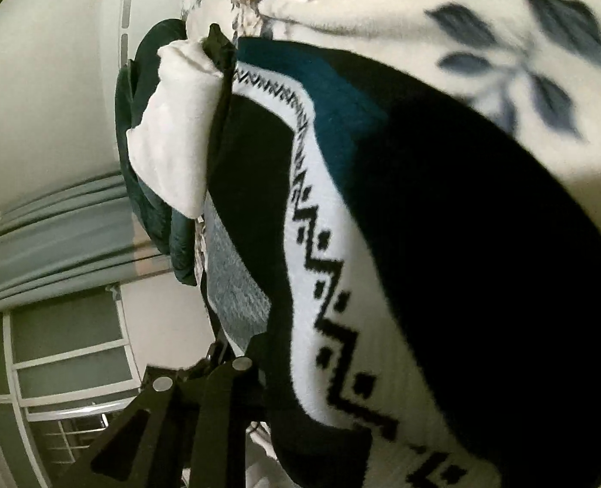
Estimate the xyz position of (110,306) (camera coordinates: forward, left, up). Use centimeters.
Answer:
(119.8, 109.3, -35.4)

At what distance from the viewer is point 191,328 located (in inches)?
47.94

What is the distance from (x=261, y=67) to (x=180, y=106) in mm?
206

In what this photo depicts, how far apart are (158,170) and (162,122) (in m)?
0.077

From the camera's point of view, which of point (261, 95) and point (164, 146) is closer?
point (261, 95)

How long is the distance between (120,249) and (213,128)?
1396 mm

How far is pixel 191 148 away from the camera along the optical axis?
29.1 centimetres

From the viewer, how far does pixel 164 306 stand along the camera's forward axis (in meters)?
1.252

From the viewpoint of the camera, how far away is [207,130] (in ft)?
0.899

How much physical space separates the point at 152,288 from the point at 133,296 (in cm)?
12.3

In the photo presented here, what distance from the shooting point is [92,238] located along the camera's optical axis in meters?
1.252

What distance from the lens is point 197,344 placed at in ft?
3.848

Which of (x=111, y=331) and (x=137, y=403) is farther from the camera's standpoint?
(x=111, y=331)

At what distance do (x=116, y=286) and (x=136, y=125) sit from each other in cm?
109.3

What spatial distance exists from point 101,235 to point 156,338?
2.412 feet

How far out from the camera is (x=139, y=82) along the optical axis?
50.1 centimetres

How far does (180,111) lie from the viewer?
26.7cm

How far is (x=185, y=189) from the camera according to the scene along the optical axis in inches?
13.12

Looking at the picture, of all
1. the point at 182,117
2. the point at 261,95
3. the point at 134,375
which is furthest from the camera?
the point at 134,375

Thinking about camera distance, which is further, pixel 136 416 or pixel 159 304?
pixel 159 304

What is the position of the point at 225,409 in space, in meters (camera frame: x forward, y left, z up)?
(0.066, 0.023, -0.050)

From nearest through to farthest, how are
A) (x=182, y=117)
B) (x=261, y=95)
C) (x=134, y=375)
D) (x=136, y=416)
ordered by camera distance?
(x=136, y=416) < (x=261, y=95) < (x=182, y=117) < (x=134, y=375)

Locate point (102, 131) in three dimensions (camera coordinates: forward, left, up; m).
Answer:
(1.130, 1.186, 0.664)
